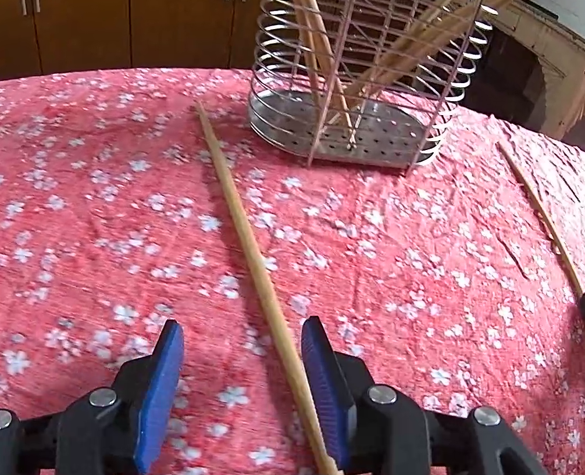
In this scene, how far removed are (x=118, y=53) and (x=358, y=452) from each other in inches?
55.71

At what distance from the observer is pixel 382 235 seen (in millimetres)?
197

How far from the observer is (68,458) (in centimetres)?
4.9

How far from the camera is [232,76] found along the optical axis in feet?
0.953

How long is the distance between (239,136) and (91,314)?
15.0 centimetres

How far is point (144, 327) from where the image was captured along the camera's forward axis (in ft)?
0.434

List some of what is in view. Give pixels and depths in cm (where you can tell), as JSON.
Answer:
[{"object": "wire utensil holder", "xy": [367, 52]}, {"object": "table", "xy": [542, 238], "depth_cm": 23.9}]

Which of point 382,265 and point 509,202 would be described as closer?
point 382,265

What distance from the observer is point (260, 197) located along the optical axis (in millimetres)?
197

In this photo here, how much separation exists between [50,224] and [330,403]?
0.519 feet

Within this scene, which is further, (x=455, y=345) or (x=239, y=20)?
(x=239, y=20)

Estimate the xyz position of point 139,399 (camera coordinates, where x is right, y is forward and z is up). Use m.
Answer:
(-0.035, 0.072, -0.038)

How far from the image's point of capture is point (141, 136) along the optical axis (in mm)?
211

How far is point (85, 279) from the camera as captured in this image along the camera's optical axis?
13.9cm

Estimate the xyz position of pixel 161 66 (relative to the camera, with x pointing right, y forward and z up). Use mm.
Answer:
(-481, 1189, 656)

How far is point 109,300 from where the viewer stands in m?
0.136

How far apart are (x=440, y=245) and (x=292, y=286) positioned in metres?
0.100

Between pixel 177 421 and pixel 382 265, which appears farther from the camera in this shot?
pixel 382 265
